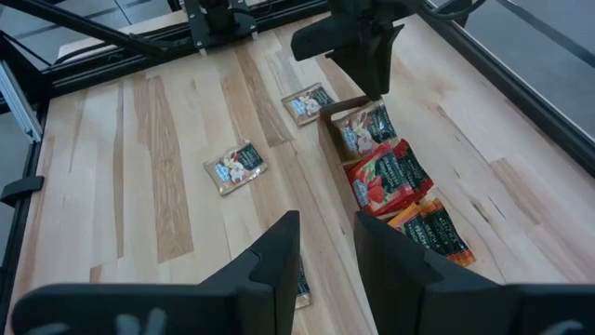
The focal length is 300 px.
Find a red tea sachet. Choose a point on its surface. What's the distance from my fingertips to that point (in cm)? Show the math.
Where the fingertips would meet: at (328, 221), depth ≈ 10.9 cm
Red tea sachet: at (383, 190), depth ≈ 32.8 cm
Forward = object depth - fingertip depth = 32.8 - 10.9 = 21.9 cm
Right of the fingertips ≈ 8.1 cm
Down from the fingertips ≈ 0.3 cm
Straight-line distance = sqrt(forward^2 + right^2 + down^2) = sqrt(21.9^2 + 8.1^2 + 0.3^2) = 23.4 cm
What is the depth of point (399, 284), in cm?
6.9
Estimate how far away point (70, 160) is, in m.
0.482
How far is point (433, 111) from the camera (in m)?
0.448
